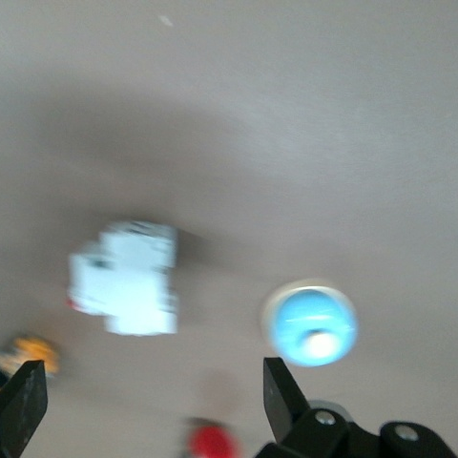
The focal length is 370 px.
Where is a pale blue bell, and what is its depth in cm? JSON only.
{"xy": [310, 324], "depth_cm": 26.3}
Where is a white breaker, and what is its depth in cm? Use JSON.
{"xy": [127, 279], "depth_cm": 26.1}
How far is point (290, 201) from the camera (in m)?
0.274
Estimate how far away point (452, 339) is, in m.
0.295
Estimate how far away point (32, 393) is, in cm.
13.6
